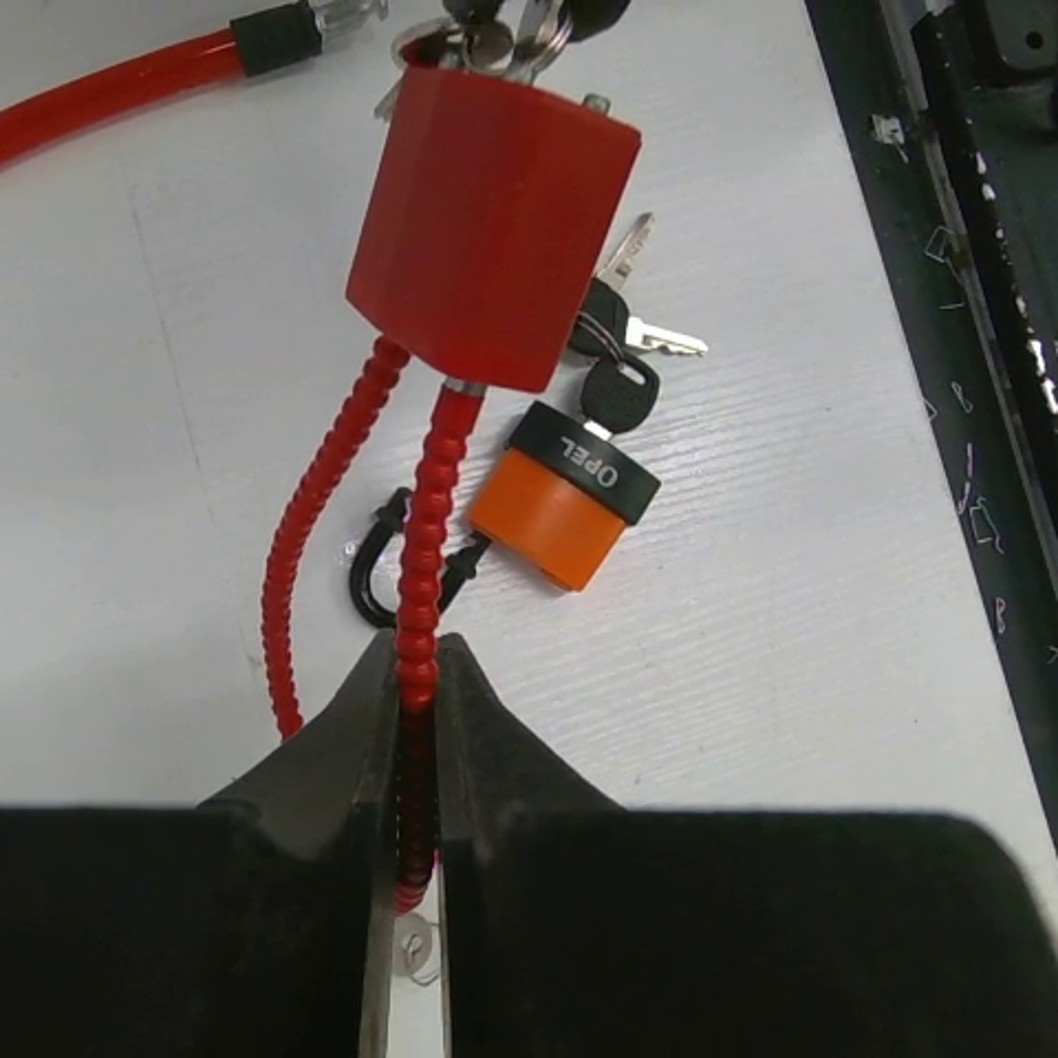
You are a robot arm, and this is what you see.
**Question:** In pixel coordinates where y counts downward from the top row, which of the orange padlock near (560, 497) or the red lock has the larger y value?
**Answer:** The orange padlock

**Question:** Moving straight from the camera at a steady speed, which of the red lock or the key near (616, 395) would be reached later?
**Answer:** The key

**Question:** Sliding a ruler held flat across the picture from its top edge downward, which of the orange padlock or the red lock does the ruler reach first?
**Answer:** The red lock

